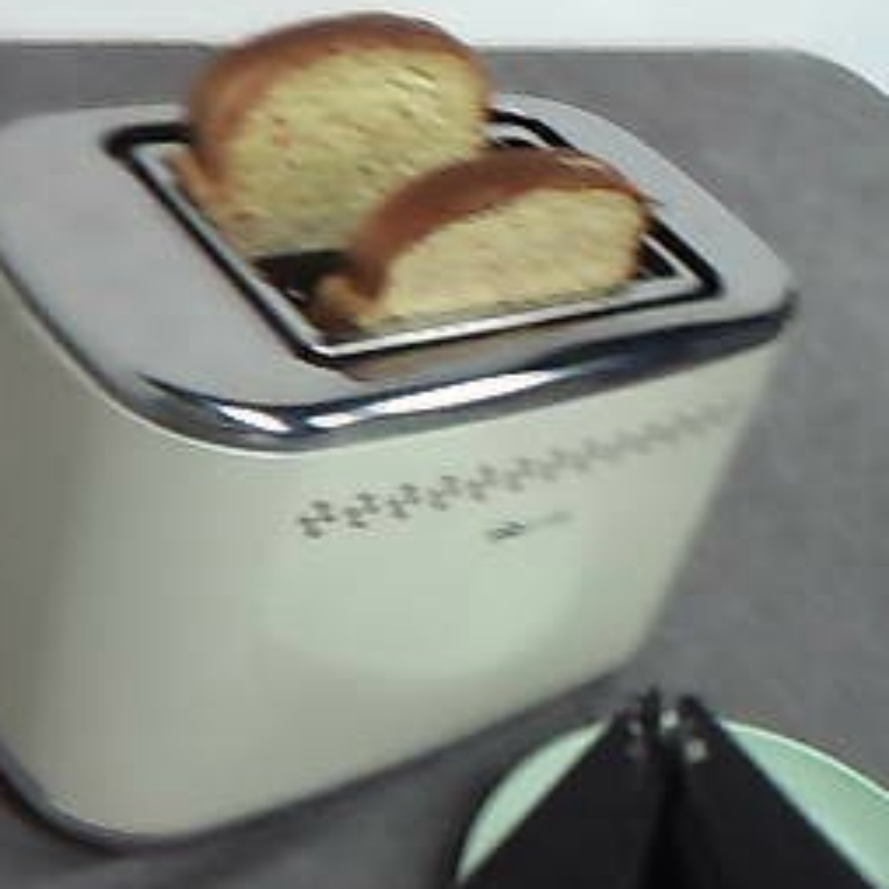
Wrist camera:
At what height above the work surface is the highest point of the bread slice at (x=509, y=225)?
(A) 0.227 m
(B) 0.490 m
(A) 0.227 m
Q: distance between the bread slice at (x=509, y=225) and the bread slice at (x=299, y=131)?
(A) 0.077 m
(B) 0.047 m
(A) 0.077 m
